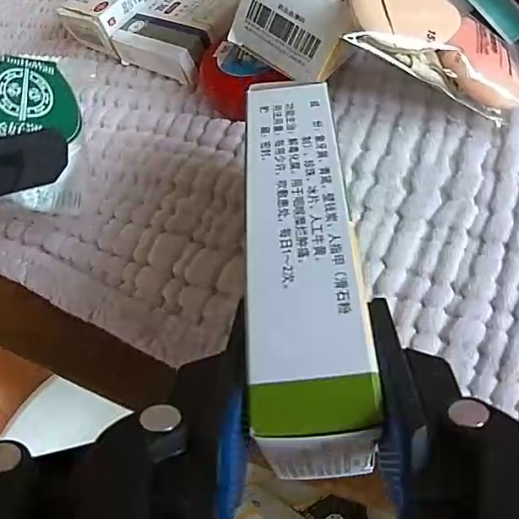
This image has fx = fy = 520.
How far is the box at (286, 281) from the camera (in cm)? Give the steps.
Physical span ≈ 2.2 cm
Edge pixels: (246, 284), (360, 276)
Span in pixels = √((360 − 246)² + (284 − 276)²) = 114 px
Depth = focal length × physical span ÷ span in pixels = 520 × 2.2 ÷ 114 = 10.0 cm
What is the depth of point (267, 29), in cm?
17.2
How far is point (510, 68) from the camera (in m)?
0.172
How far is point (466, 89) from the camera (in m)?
0.167
